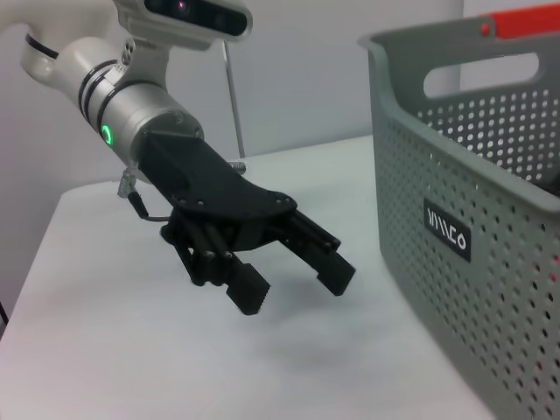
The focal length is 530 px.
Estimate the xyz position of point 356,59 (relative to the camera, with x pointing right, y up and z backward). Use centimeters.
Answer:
(9.8, 21.0, -72.6)

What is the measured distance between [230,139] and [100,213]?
0.198 m

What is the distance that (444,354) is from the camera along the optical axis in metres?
0.368

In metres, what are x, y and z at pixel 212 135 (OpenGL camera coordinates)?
(-0.099, 0.106, -0.717)

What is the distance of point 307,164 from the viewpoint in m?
0.699

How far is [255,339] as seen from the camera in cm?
40.6

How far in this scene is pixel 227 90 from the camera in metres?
0.696

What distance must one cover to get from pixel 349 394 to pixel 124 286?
0.800 feet

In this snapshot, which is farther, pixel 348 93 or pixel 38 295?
pixel 348 93

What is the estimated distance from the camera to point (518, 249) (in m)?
0.252

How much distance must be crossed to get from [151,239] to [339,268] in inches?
10.87

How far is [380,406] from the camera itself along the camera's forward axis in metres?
0.336

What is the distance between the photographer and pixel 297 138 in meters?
0.750

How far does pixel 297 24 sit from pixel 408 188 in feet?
1.293

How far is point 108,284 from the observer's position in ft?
1.635

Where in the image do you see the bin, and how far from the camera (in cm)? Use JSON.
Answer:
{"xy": [490, 174], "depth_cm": 25.4}

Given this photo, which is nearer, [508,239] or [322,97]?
[508,239]

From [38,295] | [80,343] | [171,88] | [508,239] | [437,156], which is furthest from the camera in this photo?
[171,88]
